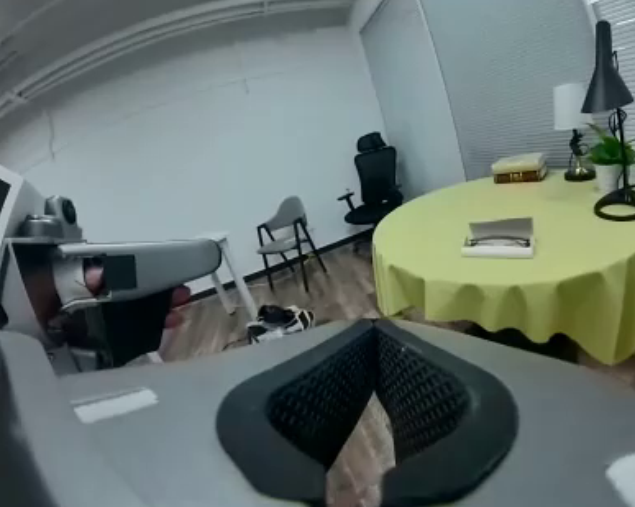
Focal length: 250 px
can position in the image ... Can't see any can.
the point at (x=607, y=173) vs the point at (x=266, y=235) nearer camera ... The point at (x=607, y=173).
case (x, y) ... (x=501, y=238)
